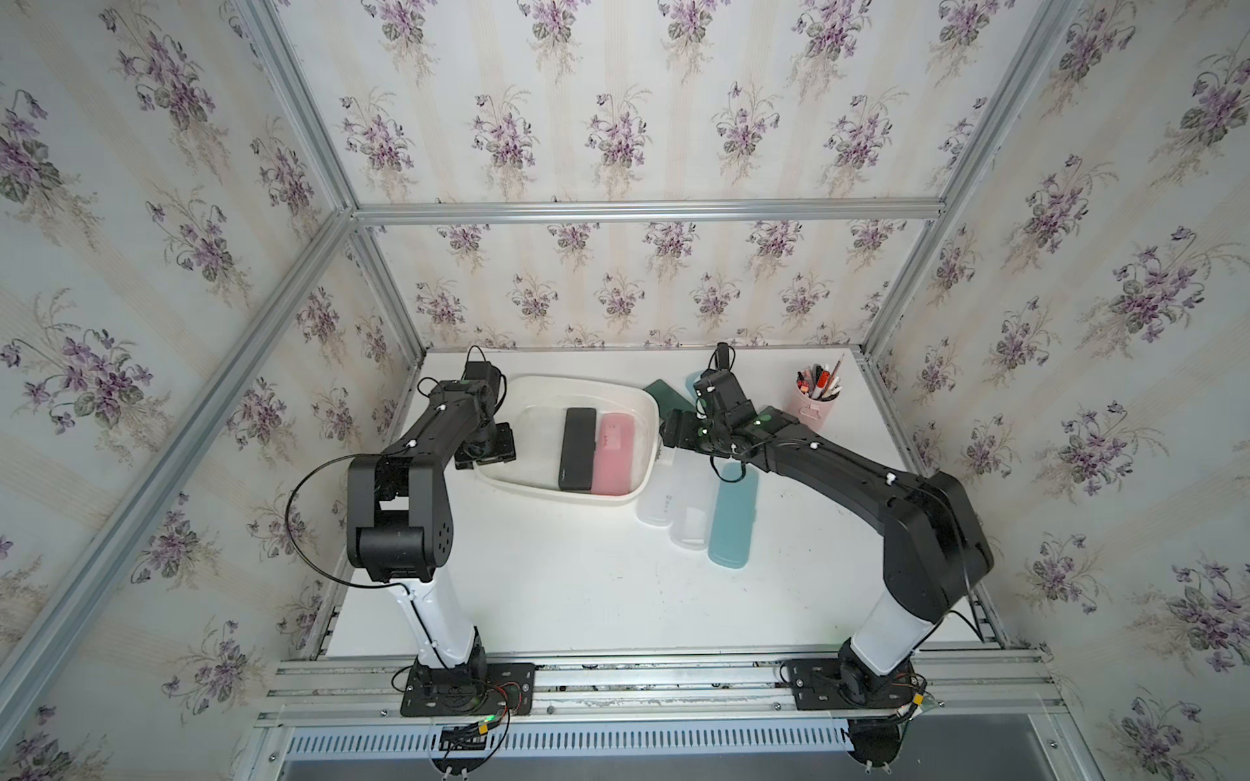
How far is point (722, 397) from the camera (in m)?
0.692
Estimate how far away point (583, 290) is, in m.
1.145
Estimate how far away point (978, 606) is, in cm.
85.5
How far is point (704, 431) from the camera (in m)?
0.771
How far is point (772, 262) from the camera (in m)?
1.097
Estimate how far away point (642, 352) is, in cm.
125.7
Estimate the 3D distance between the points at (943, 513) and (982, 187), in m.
0.747
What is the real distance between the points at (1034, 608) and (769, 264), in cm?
80.9
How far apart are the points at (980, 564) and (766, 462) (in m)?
0.245
